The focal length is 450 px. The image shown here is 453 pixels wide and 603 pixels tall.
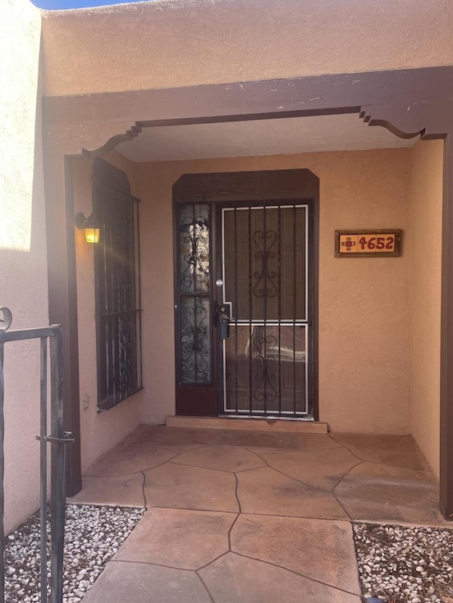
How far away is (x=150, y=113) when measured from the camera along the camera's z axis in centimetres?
301

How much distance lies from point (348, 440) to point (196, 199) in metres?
2.84

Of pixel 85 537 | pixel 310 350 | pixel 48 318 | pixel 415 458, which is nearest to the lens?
pixel 85 537

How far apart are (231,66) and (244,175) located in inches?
65.5

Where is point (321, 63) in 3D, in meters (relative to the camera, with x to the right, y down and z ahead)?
(0.60, -1.50, 2.89)

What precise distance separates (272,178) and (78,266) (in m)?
2.15

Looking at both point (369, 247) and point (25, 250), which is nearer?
point (25, 250)

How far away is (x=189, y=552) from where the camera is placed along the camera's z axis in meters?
2.43

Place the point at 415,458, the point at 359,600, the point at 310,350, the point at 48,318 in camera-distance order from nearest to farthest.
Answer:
the point at 359,600 < the point at 48,318 < the point at 415,458 < the point at 310,350

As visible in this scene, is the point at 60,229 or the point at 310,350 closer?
the point at 60,229

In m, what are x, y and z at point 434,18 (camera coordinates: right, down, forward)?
(1.25, -1.70, 2.78)

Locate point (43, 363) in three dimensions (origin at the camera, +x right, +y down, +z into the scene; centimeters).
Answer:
(-58, 20, 141)

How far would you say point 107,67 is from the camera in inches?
121

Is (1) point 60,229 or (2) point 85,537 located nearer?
(2) point 85,537

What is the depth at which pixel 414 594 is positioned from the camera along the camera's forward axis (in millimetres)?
2092

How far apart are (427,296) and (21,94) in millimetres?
3291

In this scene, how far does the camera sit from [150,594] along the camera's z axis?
2.08m

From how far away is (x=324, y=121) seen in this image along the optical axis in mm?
3623

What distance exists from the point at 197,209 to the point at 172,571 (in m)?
3.43

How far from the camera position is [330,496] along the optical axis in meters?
3.12

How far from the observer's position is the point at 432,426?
351cm

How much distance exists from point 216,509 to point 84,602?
1.07 m

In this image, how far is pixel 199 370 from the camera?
4803 mm
